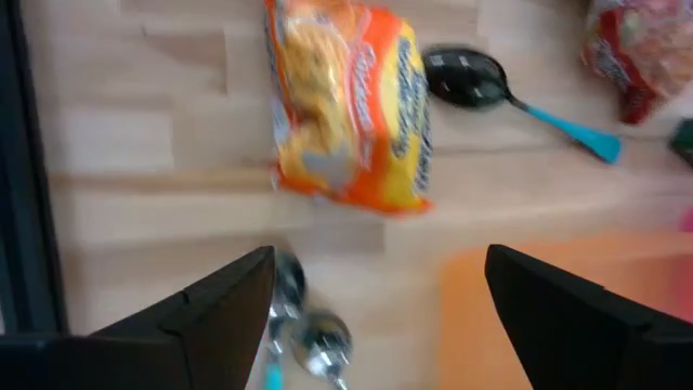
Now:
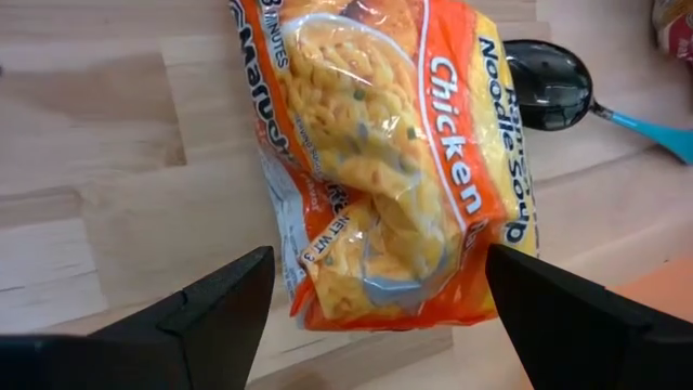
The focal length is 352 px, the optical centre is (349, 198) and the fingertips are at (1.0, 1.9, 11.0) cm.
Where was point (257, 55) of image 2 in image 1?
[268, 36]
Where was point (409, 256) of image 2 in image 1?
[327, 145]
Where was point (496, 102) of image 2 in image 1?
[401, 74]
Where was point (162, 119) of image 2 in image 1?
[218, 67]
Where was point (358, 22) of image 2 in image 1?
[320, 24]
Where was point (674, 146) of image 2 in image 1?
[590, 144]
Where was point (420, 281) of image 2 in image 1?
[331, 160]
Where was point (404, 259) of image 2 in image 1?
[326, 148]
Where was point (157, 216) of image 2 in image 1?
[208, 121]
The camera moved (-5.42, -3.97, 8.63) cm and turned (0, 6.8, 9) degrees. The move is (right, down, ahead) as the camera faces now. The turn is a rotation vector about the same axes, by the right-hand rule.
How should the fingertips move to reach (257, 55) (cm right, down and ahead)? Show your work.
Same point in image 1: (268, 36)
Lens distortion: small
Corrected for the turn = (268, 36) rotated by (0, -6.8, -9) degrees = (197, 48)
Disparity in x = 197 - 257 = -60 px
Pixels from centre = 197 - 349 = -152 px
Depth = (focal length · move right - pixels from centre · move ahead) / disparity = (352 · (-5.42) - (-152) · 8.63) / (-60) = (-1907.84 - (-1311.76)) / (-60) = -596.08 / (-60) = 9.9 cm
Right of the camera = (x - centre x) · depth / focal length = (257 - 349) · 9.9 / 352 = -2.6 cm
Down from the camera = (y - centre y) · depth / focal length = (55 - 198) · 9.9 / 352 = -4.0 cm
From the fingertips = (right, down, depth) - fingertips = (-2.6, -4.0, 9.9) - (1.0, 1.9, 11.0) = (-3.6, -5.9, -1.1) cm
Between the fingers? no
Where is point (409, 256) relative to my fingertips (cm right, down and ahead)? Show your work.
Same point in image 1: (327, 145)
Lens distortion: small
Corrected for the turn = (327, 145) rotated by (0, -6.8, -9) degrees = (277, 152)
Disparity in x = 277 - 409 = -132 px
Pixels from centre = 277 - 349 = -72 px
Depth = (focal length · move right - pixels from centre · move ahead) / disparity = (352 · (-5.42) - (-72) · 8.63) / (-132) = (-1907.84 - (-621.36)) / (-132) = -1286.48 / (-132) = 9.7 cm
Right of the camera = (x - centre x) · depth / focal length = (409 - 349) · 9.7 / 352 = 1.7 cm
Down from the camera = (y - centre y) · depth / focal length = (256 - 198) · 9.7 / 352 = 1.6 cm
From the fingertips = (right, down, depth) - fingertips = (1.7, 1.6, 9.7) - (1.0, 1.9, 11.0) = (0.7, -0.3, -1.3) cm
Between the fingers? yes
